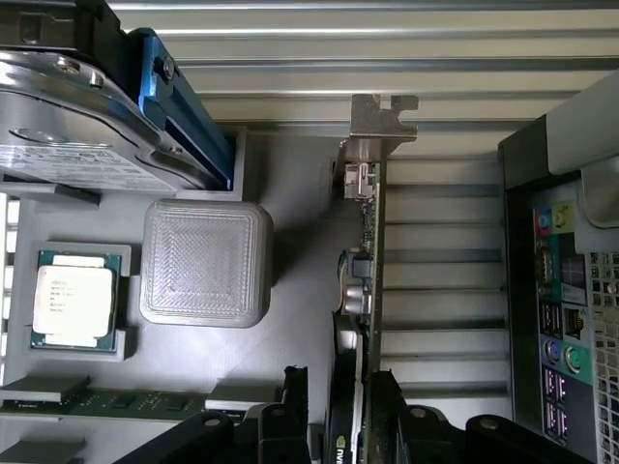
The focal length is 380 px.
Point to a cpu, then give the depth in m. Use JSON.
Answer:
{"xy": [73, 301], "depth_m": 0.208}

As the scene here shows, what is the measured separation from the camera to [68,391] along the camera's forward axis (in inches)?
7.95

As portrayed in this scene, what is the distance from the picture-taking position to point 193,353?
22.1 cm

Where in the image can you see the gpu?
(368,243)

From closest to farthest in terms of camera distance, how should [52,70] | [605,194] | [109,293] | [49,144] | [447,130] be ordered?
[52,70] < [49,144] < [605,194] < [109,293] < [447,130]

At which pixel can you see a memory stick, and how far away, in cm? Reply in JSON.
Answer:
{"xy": [98, 400], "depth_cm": 20.5}

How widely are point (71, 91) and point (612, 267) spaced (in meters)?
0.20

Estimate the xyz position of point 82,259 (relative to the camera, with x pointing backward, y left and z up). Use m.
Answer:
(-0.212, 0.127, -0.013)

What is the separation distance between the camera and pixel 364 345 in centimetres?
14.8

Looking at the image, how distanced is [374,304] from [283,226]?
0.10 m

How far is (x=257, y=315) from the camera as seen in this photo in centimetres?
8.5

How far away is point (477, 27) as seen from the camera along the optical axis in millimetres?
241

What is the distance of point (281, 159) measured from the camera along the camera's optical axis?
228mm

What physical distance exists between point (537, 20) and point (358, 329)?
0.23m

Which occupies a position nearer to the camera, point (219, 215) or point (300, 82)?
point (219, 215)

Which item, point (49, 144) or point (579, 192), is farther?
point (579, 192)

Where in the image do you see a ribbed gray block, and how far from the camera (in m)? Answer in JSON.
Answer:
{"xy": [205, 262], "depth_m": 0.084}

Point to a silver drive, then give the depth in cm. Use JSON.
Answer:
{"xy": [78, 127], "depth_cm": 10.8}

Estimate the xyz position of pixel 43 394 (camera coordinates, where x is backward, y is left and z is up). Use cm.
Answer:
(-19.4, 13.7, -8.2)

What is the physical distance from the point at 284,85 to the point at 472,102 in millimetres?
118

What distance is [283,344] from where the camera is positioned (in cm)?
22.1

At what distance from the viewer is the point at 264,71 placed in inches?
9.41

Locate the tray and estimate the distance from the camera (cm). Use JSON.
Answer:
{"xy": [291, 193], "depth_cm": 22.6}
